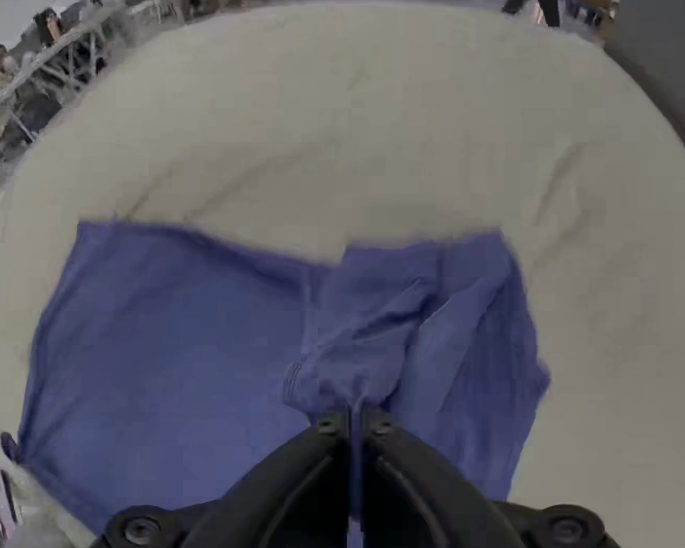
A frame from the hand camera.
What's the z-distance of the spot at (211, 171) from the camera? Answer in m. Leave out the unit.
0.354

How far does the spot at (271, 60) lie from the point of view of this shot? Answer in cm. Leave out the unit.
49.8

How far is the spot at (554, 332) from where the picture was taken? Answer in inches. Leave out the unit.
8.9

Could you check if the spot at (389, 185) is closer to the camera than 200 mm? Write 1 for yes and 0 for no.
0

